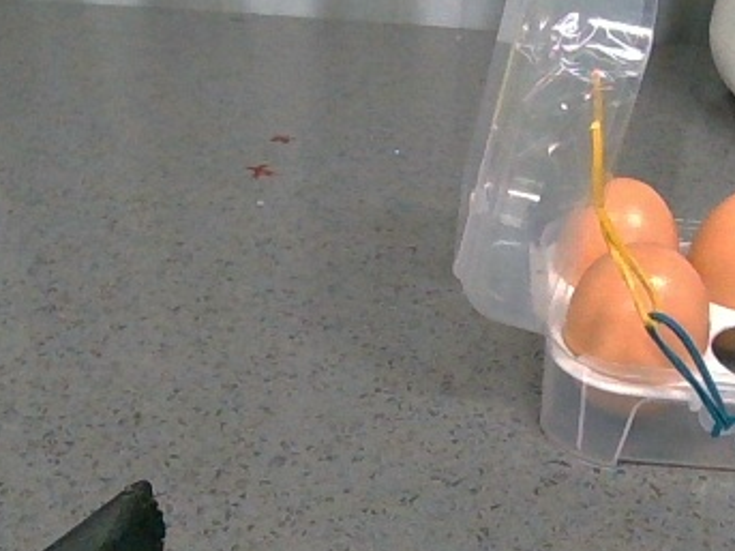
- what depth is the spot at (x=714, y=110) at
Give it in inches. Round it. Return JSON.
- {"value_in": 22}
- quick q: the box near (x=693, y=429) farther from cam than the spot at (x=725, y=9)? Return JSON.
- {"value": false}
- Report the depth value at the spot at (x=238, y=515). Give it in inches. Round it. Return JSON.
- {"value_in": 9}
